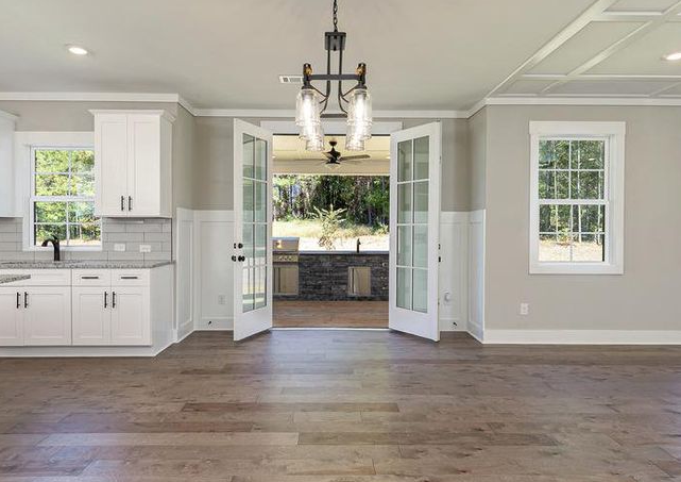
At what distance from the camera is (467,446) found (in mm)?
2687

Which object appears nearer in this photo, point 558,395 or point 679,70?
point 558,395

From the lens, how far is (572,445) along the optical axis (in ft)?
8.91

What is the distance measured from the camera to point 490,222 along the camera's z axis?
16.5 feet

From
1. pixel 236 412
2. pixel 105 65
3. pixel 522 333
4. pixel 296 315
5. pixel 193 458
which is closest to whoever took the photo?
pixel 193 458

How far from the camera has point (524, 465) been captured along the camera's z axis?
2.48m

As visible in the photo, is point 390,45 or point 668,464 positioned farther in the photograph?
point 390,45

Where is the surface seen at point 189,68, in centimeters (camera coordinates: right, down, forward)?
(-131, -149, 409)

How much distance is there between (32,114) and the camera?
481cm

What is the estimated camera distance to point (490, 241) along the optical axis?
504 cm

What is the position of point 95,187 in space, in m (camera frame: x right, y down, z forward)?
(-2.38, -0.52, 4.58)

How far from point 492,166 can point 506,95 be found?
2.37 ft

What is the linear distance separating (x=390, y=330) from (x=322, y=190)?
4.78 m

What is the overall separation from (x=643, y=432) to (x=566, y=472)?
817 millimetres

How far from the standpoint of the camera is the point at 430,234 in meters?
5.13

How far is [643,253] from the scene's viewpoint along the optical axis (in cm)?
505

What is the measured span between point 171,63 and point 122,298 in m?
2.15

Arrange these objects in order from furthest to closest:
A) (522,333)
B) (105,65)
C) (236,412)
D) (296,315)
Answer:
(296,315) > (522,333) > (105,65) > (236,412)

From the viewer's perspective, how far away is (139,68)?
13.4 feet

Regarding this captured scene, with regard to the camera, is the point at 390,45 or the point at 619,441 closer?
the point at 619,441

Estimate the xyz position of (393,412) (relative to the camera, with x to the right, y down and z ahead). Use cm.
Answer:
(34, 111, 316)

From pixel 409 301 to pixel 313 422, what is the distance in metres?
2.69

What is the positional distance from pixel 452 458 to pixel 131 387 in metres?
2.40
